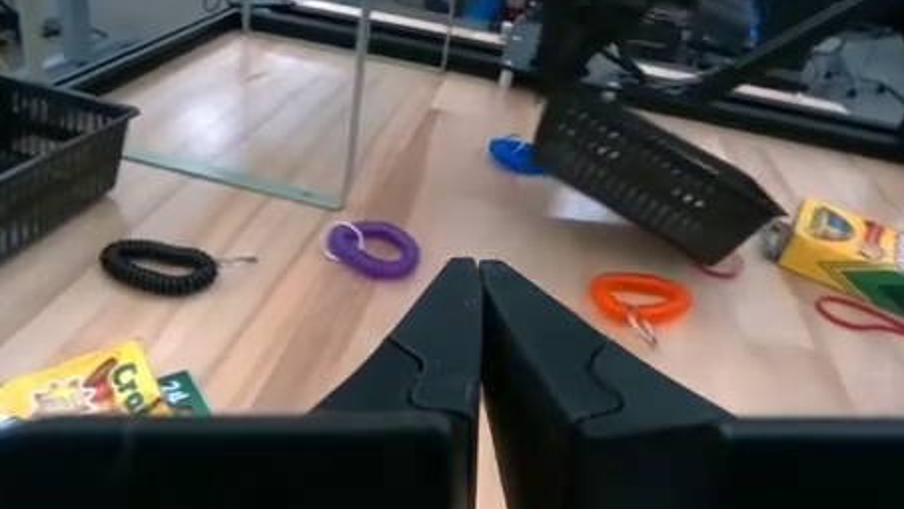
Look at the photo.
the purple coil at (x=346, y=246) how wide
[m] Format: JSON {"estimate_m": 0.053}
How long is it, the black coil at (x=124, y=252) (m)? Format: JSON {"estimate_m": 0.061}
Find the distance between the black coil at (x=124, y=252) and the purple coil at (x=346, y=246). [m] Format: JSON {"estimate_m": 0.119}
